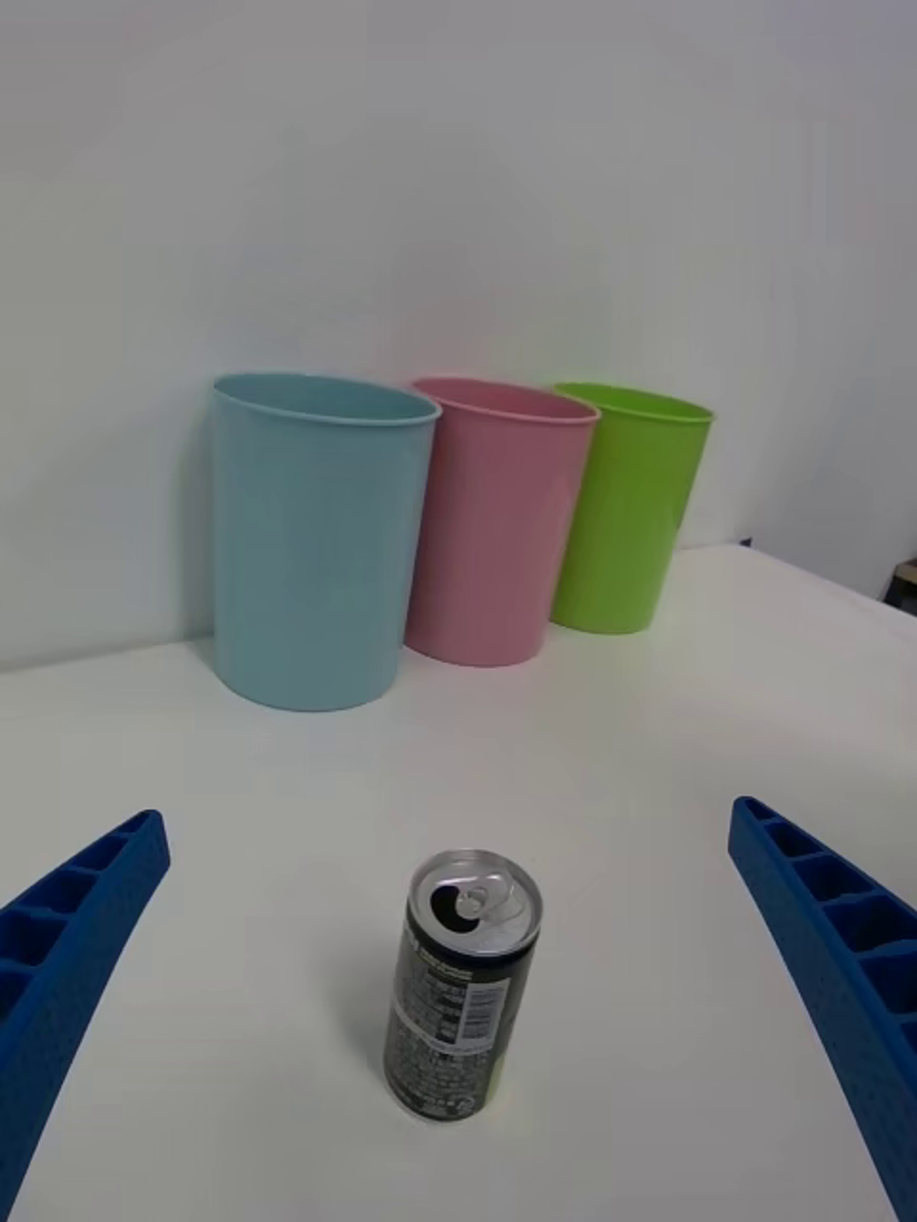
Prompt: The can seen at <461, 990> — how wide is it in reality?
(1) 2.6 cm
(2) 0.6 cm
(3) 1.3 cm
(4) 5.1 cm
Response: (4) 5.1 cm

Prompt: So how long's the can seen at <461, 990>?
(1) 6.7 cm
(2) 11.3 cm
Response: (2) 11.3 cm

